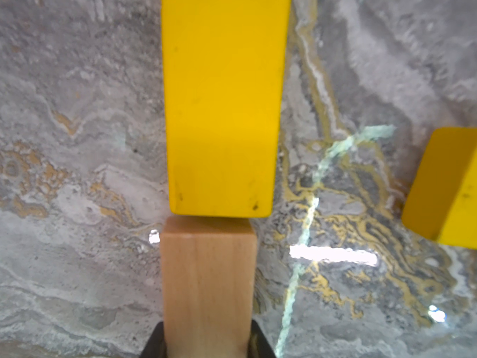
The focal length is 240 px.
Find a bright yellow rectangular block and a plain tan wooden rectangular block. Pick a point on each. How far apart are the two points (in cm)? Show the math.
Bright yellow rectangular block: at (222, 30), depth ≈ 5.5 cm
Plain tan wooden rectangular block: at (208, 248), depth ≈ 7.1 cm
Gap in the image plane ≈ 5.1 cm
Depth gap = 7.1 - 5.5 = 1.6 cm
Straight-line distance = sqrt(gap in the image plane^2 + depth gap^2) = sqrt(5.1^2 + 1.6^2) = 5.3 cm
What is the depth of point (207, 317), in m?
0.077
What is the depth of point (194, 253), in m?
0.071
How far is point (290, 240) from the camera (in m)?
0.085
